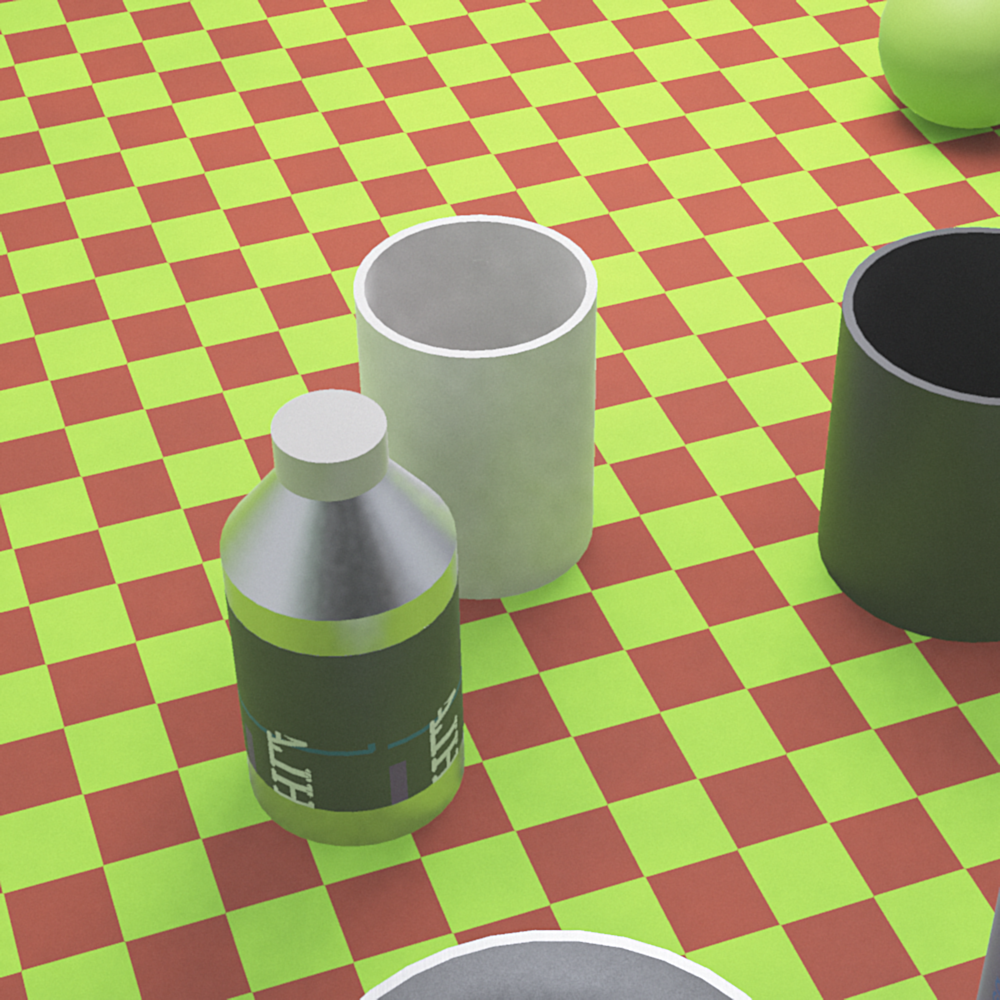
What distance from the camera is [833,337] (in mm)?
815

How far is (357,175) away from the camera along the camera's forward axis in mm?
902

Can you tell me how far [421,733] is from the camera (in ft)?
2.024

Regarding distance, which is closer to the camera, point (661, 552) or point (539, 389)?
point (539, 389)

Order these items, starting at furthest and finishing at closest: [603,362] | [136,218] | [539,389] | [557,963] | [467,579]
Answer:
[136,218] > [603,362] > [467,579] > [539,389] > [557,963]

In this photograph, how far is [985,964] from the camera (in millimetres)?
507

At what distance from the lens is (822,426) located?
77.6 centimetres

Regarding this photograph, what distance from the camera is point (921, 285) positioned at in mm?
709

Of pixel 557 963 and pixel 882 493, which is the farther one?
pixel 882 493

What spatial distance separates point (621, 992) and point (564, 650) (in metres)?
0.152

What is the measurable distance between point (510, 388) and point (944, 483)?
0.131 metres

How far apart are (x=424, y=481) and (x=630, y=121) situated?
11.75 inches

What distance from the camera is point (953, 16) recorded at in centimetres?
87.5

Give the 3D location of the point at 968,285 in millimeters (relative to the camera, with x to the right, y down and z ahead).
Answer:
(150, -69, 712)

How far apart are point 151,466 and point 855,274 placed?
25.0cm

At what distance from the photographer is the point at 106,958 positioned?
1.994 feet

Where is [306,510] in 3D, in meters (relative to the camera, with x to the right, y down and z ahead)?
(-0.050, 0.003, 0.576)
